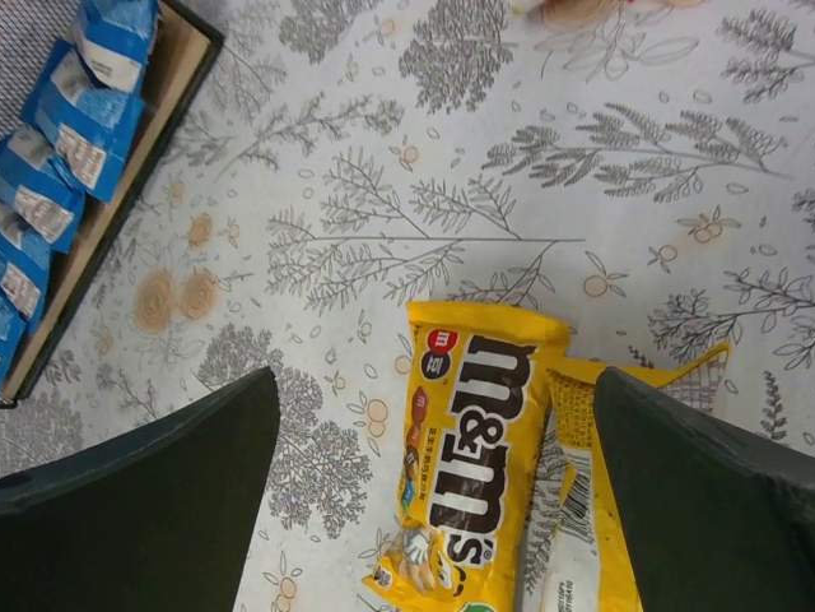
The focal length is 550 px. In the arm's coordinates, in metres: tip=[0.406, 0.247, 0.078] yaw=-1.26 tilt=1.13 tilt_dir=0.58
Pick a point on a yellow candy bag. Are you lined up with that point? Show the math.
Yellow candy bag: pixel (487, 344)
Spot straight below the gripper: (511, 387)
Offset right in the picture ~ -0.010 m
Offset up in the picture ~ 0.016 m
Picture right, in the arm's axes = (cos(yaw), sin(yaw)) = (cos(-1.26), sin(-1.26)) = (0.306, -0.952)
Picture up, in the arm's axes = (-sin(yaw), cos(yaw)) = (0.952, 0.306)
Move = offset right * picture right + offset up * picture up = -0.010 * (0.306, -0.952) + 0.016 * (0.952, 0.306) = (0.012, 0.014) m
Goal = tip + move = (0.406, 0.247) + (0.012, 0.014) = (0.418, 0.261) m
Length of the move = sqrt(0.012**2 + 0.014**2) = 0.018 m
Lined up (within 0.02 m)? 0.018 < 0.02, so yes
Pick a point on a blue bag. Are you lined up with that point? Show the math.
Blue bag: pixel (29, 181)
Spot straight below the gripper: (511, 387)
Offset right in the picture ~ -0.308 m
Offset up in the picture ~ 0.136 m
Picture right, in the arm's axes = (cos(yaw), sin(yaw)) = (cos(-1.26), sin(-1.26)) = (0.306, -0.952)
Picture up, in the arm's axes = (-sin(yaw), cos(yaw)) = (0.952, 0.306)
Move = offset right * picture right + offset up * picture up = -0.308 * (0.306, -0.952) + 0.136 * (0.952, 0.306) = (0.035, 0.335) m
Goal = tip + move = (0.406, 0.247) + (0.035, 0.335) = (0.441, 0.582) m
Length of the move = sqrt(0.035**2 + 0.335**2) = 0.337 m
Lined up (within 0.02 m)? 0.337 >= 0.02, so no
